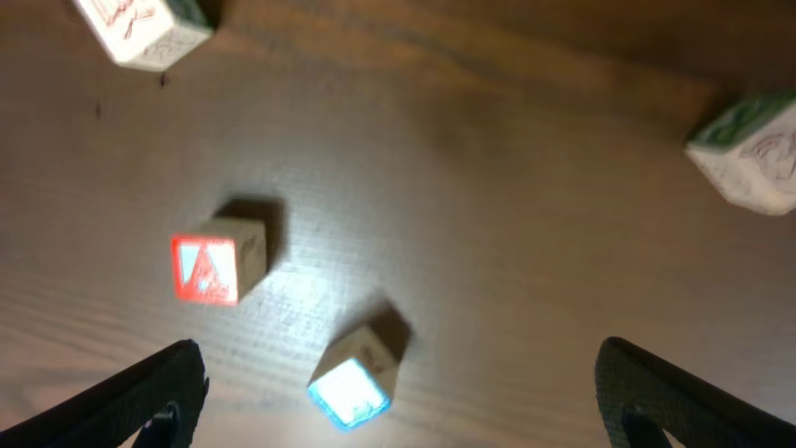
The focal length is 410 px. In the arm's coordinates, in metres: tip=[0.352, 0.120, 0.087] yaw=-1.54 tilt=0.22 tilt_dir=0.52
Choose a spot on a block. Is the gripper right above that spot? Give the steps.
Block: at (217, 250)
Going straight down, the gripper lands at: (417, 248)
Gap right in the picture ≈ -0.083 m
Gap up in the picture ≈ 0.005 m
Picture right, in the arm's axes = (cos(yaw), sin(yaw)) = (cos(-1.54), sin(-1.54)) = (0.031, -1.000)
Picture up, in the arm's axes = (-sin(yaw), cos(yaw)) = (1.000, 0.031)
Move = gap right × picture right + gap up × picture up = -0.083 × (0.031, -1.000) + 0.005 × (1.000, 0.031) = (0.002, 0.083) m
Target = tip + move = (0.352, 0.120) + (0.002, 0.083) = (0.354, 0.203) m
Length of the move = √(0.002² + 0.083²) = 0.083 m
Lined up (within 0.02 m)? 0.083 ≥ 0.02, so no
